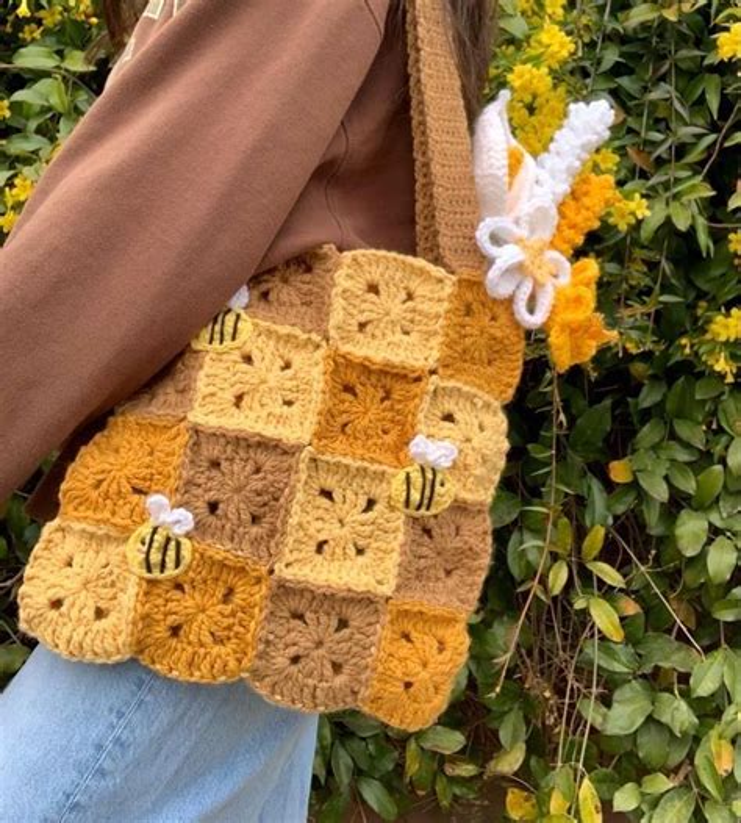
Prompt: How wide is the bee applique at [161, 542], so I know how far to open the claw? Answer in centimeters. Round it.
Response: Approx. 5 cm

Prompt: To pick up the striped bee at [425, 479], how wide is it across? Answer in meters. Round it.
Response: Approx. 0.04 m

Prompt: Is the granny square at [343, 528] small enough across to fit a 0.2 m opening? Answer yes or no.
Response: Yes

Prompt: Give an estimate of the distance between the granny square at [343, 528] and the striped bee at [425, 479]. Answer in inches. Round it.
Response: Approx. 3 in

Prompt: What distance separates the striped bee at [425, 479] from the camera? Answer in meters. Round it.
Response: Approx. 1.29 m

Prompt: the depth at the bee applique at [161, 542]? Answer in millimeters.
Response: Approx. 1213 mm

